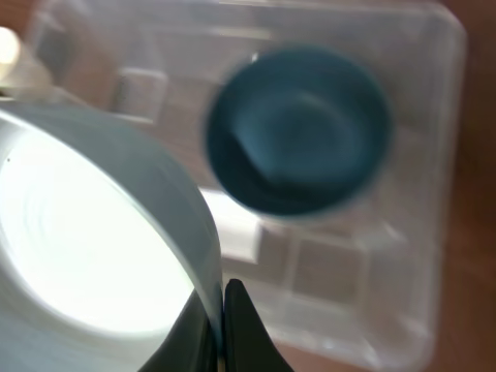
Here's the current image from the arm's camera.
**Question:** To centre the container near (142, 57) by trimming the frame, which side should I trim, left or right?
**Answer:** Right

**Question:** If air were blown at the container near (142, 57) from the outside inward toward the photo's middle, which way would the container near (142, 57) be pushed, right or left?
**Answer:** Right

